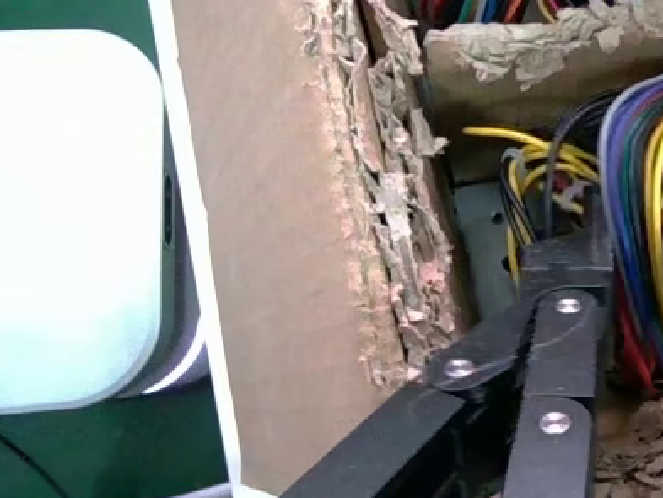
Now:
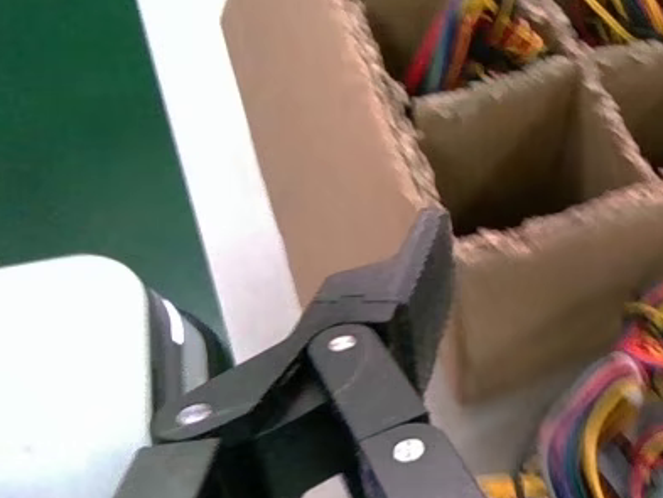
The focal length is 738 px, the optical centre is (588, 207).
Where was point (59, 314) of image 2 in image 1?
[64, 97]
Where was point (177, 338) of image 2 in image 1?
hidden
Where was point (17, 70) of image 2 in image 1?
out of view
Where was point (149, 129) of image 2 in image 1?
out of view
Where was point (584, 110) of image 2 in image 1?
out of view
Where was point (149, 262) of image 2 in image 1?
hidden
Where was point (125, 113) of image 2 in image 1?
out of view
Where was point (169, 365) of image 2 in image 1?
hidden
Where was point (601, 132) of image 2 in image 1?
out of view
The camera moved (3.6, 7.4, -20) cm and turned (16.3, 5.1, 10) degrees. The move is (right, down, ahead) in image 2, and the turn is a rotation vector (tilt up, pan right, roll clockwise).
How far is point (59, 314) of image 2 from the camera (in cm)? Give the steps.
Match in image 1: (64, 97)
Lens distortion: too large to triangulate
Estimated depth: about 96.7 cm
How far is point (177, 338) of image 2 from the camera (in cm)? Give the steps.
Match in image 1: hidden, so can't triangulate
Estimated depth: about 109.4 cm
